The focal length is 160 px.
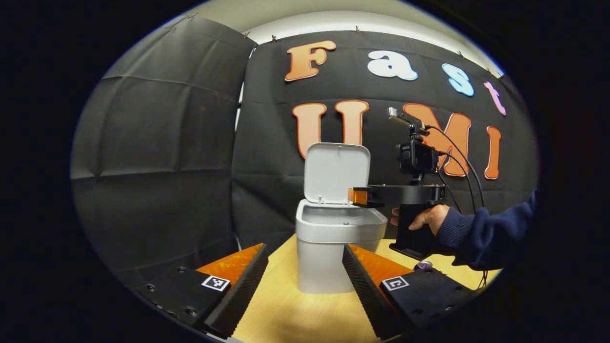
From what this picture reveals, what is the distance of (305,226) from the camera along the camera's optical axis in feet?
1.04

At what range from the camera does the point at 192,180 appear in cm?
53.3

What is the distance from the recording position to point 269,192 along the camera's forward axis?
78.1 cm

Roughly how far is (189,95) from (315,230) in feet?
2.44

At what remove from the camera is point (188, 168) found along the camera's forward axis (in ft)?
1.69

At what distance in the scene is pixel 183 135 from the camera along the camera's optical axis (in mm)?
479

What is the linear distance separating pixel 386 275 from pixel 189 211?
0.70m

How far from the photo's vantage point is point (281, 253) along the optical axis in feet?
1.94

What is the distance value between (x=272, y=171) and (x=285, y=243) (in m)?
0.41

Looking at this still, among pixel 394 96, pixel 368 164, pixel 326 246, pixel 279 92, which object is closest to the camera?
pixel 326 246

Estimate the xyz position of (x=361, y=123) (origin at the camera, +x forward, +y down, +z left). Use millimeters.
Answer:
(592, -226, -232)

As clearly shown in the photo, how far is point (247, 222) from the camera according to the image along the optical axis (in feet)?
2.58

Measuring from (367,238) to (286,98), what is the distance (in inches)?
30.23

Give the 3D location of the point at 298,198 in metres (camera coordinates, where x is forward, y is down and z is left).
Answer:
(0.764, 0.151, 0.034)

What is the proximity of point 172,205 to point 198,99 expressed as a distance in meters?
0.52

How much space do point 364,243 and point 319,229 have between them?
0.12 m

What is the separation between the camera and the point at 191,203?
521 millimetres

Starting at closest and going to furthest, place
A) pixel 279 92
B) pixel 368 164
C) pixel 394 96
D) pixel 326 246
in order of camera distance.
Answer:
pixel 326 246 → pixel 368 164 → pixel 394 96 → pixel 279 92

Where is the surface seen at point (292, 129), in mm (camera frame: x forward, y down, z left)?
(741, -235, 62)

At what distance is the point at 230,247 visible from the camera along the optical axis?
0.70 metres

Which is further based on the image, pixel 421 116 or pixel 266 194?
pixel 266 194

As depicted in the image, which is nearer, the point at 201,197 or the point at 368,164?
the point at 368,164
